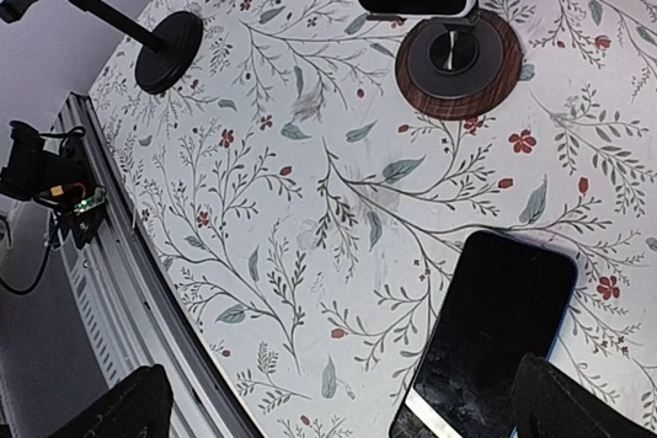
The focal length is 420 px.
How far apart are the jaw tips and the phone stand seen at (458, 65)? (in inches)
9.2
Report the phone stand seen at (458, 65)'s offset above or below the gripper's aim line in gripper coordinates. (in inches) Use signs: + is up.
1.6
